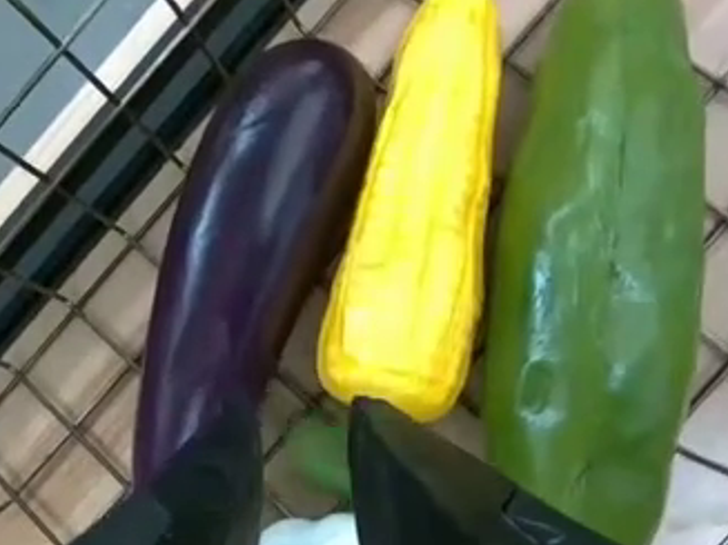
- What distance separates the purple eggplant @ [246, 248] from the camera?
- I'd estimate 7.1 inches.
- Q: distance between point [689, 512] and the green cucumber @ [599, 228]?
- I'd say 3.4 inches.
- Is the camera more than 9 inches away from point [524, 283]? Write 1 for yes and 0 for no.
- 0
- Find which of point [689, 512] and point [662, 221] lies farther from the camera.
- Point [689, 512] is deeper.
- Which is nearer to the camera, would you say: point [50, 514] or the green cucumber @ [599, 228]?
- Going with the green cucumber @ [599, 228].
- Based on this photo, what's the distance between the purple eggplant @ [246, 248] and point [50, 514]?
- Around 4.4 inches, point to point.
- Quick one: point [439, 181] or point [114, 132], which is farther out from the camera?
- Point [114, 132] is farther.
